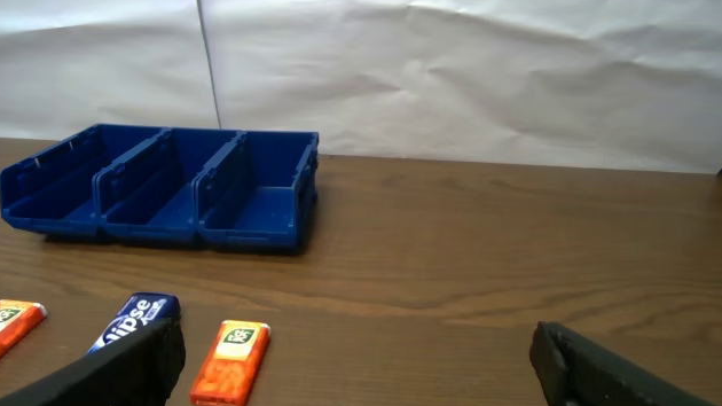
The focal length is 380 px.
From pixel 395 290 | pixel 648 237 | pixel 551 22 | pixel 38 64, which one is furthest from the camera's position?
pixel 38 64

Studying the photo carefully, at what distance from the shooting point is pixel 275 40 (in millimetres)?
533

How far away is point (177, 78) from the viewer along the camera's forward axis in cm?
57.1

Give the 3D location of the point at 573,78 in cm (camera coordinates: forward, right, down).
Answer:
(52.8, 30.0, -17.5)

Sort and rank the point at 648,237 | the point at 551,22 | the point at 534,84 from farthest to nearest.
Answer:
the point at 534,84 → the point at 551,22 → the point at 648,237

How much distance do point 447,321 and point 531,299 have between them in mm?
88

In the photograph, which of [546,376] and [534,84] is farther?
[534,84]

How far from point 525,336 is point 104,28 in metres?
0.672

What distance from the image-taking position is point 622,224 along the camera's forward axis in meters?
0.459

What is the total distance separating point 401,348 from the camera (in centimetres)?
29.3

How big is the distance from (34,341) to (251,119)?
1.294ft

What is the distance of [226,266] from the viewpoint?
37.4 cm

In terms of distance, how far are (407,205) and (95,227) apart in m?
0.345

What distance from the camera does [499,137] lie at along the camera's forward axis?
578 mm

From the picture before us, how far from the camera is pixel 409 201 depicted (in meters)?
0.494

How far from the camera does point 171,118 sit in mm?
606

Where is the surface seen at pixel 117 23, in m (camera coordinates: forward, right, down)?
(0.542, -0.352, -0.260)

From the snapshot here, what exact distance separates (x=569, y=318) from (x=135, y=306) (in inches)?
14.17

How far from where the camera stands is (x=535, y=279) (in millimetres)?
367

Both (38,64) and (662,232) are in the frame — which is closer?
(662,232)

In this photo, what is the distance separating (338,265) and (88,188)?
0.335 meters

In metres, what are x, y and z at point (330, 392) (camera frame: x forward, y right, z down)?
(0.260, -0.021, 0.133)
